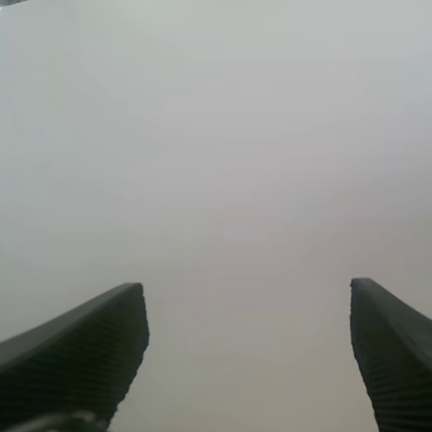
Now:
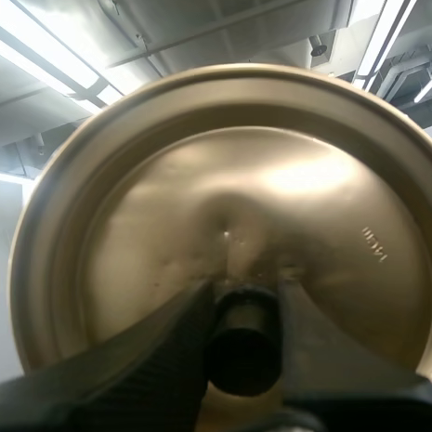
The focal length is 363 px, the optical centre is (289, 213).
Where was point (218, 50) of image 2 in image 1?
out of view
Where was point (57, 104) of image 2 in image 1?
out of view
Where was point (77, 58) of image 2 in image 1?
out of view
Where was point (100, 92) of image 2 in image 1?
out of view
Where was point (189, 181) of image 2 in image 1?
out of view
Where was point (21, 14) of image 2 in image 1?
out of view
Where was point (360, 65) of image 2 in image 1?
out of view
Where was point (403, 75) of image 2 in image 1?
out of view
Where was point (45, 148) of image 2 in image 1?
out of view
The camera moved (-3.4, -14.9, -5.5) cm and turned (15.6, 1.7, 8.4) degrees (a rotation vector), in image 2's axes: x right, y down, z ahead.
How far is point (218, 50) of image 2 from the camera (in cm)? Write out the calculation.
Match in image 1: out of view, so can't triangulate
Estimated depth ~ 232.0 cm
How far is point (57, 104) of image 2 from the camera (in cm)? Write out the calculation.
Match in image 1: out of view, so can't triangulate
Estimated depth ~ 225.9 cm
